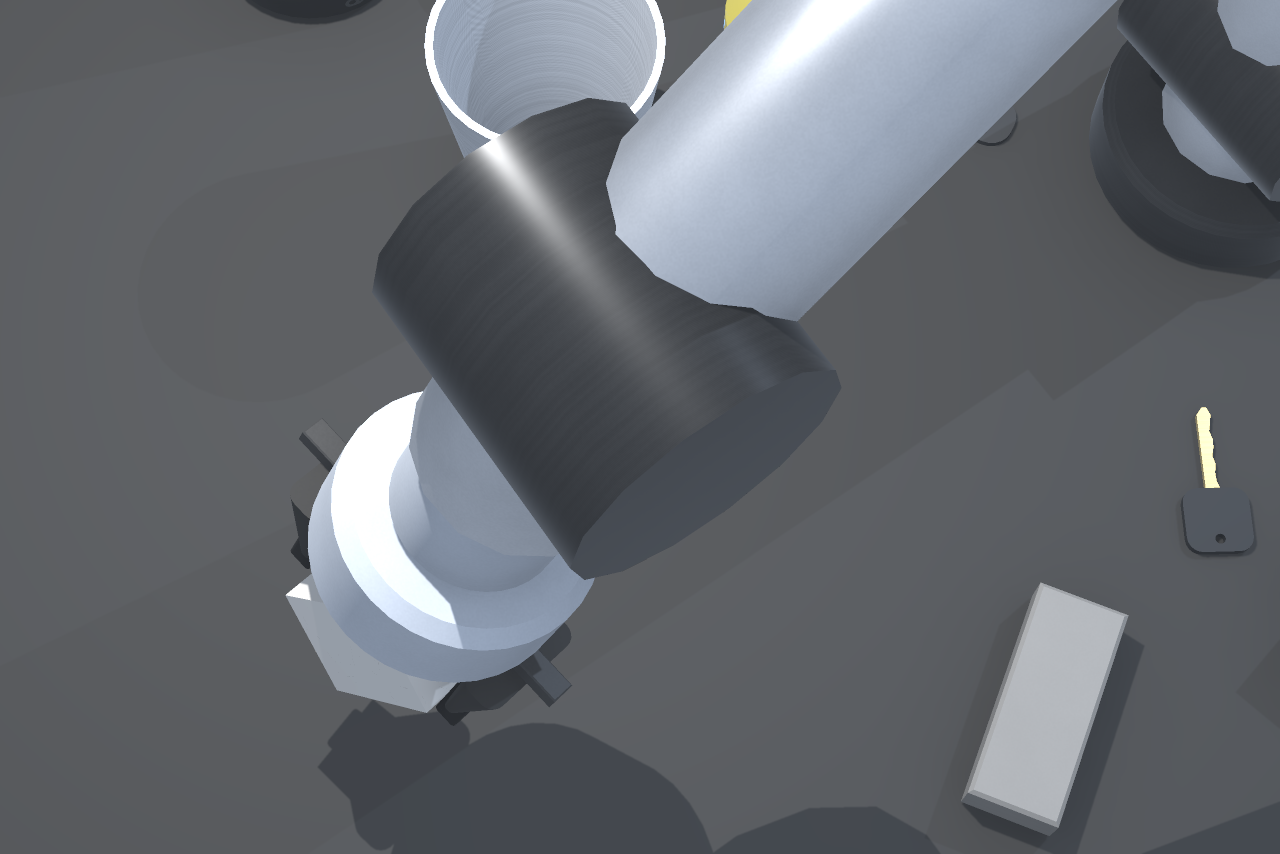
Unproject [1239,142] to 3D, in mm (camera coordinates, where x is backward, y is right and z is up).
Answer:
(-801, 219, 104)

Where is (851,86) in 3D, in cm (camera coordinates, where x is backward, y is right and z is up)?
(-50.1, 4.8, 7.8)

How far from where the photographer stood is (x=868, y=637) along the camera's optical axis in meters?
0.830

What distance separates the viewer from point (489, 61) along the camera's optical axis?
2.792 feet

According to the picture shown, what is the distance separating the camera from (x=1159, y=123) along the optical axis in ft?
2.846

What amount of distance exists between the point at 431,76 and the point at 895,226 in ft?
0.694

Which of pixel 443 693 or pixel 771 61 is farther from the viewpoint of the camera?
pixel 443 693

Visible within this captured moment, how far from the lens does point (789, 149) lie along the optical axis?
50.6 centimetres

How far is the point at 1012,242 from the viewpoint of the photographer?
88.8 centimetres

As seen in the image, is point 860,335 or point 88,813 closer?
point 88,813

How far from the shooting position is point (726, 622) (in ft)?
2.729

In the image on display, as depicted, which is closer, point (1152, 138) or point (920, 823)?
point (920, 823)

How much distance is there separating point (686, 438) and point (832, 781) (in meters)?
0.340

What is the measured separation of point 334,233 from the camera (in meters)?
0.887

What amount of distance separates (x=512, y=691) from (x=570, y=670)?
149 millimetres

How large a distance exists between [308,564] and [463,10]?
8.76 inches

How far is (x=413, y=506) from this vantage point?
617 millimetres
